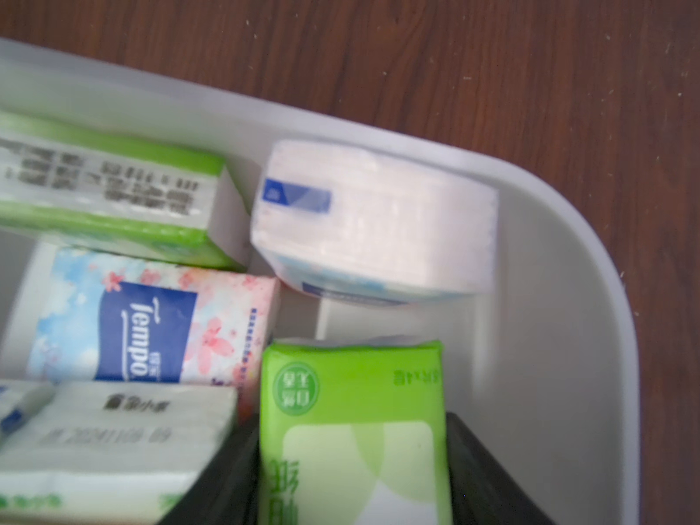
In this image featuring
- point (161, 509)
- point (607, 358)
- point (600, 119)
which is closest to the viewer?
point (161, 509)

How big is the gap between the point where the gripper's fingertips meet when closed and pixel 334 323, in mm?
48

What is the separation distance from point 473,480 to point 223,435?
0.062 m

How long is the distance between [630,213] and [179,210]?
226mm

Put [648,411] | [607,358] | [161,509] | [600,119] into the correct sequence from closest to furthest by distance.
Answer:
[161,509]
[607,358]
[648,411]
[600,119]

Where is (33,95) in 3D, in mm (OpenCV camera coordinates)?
(-78, -38, 69)

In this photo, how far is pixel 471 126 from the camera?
16.3 cm

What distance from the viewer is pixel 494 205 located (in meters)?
0.069

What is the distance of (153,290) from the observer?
0.091 meters

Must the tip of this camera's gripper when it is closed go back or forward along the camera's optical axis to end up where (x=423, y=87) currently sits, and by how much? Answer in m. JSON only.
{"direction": "forward", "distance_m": 0.067}

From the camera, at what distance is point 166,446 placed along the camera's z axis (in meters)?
0.069

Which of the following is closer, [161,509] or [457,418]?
[161,509]

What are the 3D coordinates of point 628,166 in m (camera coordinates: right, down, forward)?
(0.160, -0.052, 0.178)

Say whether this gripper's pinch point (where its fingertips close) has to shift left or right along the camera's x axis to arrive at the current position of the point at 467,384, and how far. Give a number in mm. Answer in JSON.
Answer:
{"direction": "right", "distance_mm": 51}

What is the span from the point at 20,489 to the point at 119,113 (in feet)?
0.269

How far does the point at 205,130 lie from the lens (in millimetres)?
74

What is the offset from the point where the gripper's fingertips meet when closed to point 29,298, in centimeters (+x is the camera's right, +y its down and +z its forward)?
(-13.0, -3.8, 1.8)

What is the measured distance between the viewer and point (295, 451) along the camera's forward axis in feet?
0.235

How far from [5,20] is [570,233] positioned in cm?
23.9

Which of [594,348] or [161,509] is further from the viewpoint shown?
[594,348]

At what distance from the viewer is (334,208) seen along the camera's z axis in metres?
0.062

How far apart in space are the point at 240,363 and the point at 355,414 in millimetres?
42

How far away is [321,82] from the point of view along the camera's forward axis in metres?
0.151

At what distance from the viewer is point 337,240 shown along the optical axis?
0.061m

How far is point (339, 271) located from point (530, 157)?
6.16 inches

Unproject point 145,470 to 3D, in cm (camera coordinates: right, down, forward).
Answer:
(-4.6, 4.4, 6.3)
